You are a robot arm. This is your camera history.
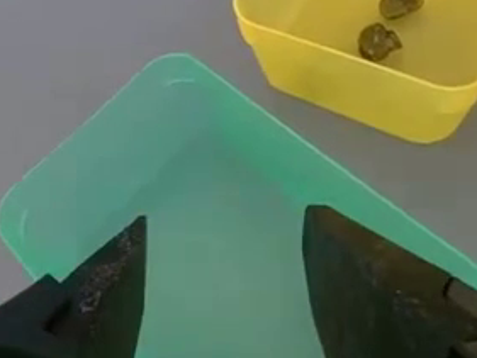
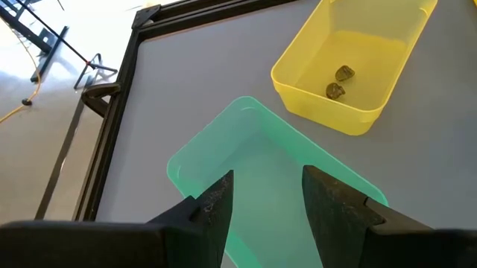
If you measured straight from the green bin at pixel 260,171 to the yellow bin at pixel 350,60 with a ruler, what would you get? That's roughly 203 mm.
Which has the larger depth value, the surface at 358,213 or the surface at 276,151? Farther: the surface at 276,151
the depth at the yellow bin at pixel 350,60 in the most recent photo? 338 mm.
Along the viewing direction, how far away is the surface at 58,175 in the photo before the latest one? Roughly 268 mm.
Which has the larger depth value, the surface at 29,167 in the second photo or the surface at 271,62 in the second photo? My answer is the surface at 29,167 in the second photo.
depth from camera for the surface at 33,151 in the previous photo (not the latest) The surface at 33,151 in the previous photo (not the latest) sits about 340 mm away.
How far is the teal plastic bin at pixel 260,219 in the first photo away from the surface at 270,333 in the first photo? It comes to 58 mm.
